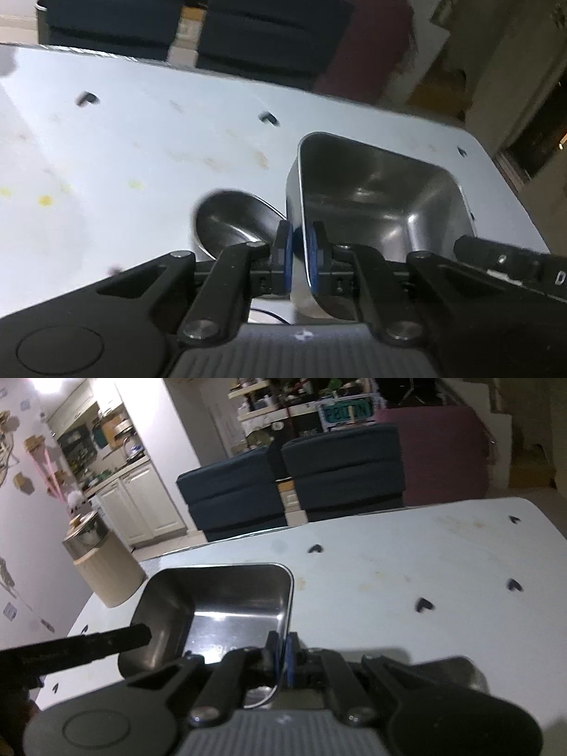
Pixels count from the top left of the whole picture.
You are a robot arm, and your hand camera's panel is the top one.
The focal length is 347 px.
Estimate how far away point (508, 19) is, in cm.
229.2
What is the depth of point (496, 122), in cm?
246.2
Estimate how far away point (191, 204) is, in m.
0.337
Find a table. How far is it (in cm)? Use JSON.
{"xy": [120, 144], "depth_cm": 35.2}
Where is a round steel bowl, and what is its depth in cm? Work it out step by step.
Position in the image: (234, 220)
Edges: (193, 229), (277, 211)
Span in the image = sqrt((277 - 193)**2 + (229 - 211)**2) = 86 px
Physical span ~ 7.8 cm
Depth = focal length * physical span / span in the image = 347 * 7.8 / 86 = 31.5 cm
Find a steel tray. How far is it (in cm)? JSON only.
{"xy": [378, 204], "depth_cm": 22.4}
